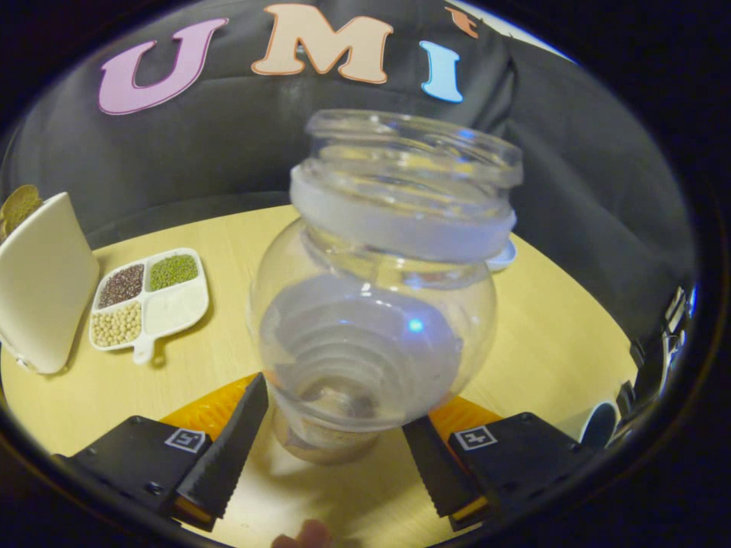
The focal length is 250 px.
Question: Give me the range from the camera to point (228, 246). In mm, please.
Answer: 309

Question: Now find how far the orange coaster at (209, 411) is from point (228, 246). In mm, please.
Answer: 284

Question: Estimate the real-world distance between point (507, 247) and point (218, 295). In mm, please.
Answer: 470

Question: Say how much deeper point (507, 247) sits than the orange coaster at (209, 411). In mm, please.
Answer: 334

